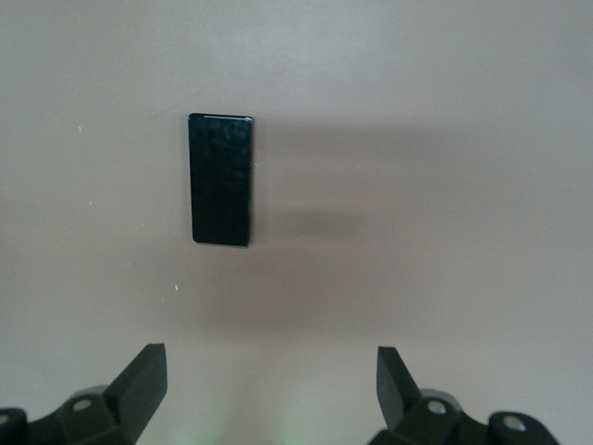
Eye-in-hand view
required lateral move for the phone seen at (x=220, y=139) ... Left.
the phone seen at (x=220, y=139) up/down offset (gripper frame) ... Up: 0.127 meters.
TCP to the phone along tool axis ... 0.262 meters.
